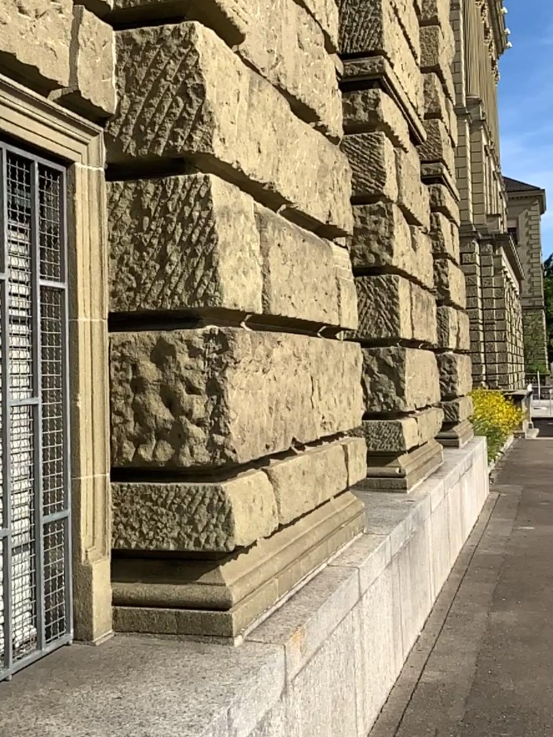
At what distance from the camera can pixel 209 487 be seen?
336 cm

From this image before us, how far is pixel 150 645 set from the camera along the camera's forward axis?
320cm

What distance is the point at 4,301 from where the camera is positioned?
315 centimetres

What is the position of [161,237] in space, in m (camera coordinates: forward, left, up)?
(3.41, 0.38, 0.43)

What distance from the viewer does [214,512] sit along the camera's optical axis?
133 inches

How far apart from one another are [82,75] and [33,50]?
0.95ft

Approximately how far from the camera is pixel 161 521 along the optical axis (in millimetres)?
3379

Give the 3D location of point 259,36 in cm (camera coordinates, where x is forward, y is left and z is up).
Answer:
(409, 7, 132)

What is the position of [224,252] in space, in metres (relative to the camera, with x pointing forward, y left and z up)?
(3.50, 0.17, 0.39)

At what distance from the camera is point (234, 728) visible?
2.72m

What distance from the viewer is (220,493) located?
3.37 meters

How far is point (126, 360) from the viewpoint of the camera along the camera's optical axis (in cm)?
336

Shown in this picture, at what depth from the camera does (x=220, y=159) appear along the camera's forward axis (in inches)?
140
